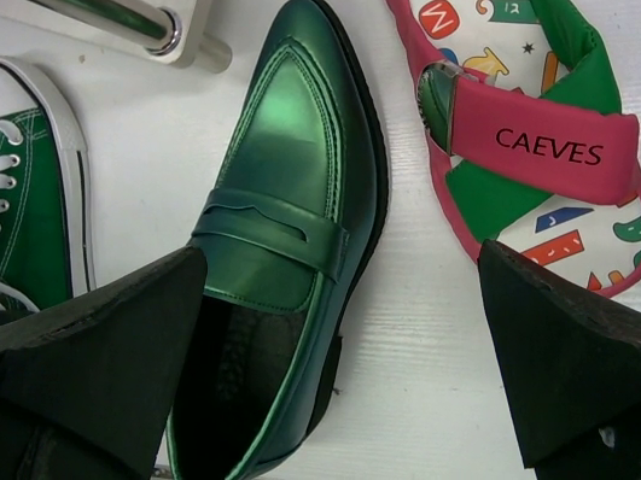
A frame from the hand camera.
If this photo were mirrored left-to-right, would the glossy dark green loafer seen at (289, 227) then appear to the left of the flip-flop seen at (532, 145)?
no
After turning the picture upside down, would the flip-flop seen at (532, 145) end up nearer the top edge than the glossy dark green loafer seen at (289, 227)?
no
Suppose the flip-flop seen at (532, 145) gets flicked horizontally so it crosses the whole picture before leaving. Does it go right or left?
left
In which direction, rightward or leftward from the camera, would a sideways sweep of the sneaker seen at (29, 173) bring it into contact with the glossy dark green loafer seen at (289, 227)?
rightward
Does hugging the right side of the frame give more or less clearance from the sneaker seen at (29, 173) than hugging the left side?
more
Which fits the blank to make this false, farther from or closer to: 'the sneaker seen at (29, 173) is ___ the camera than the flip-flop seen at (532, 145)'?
closer to
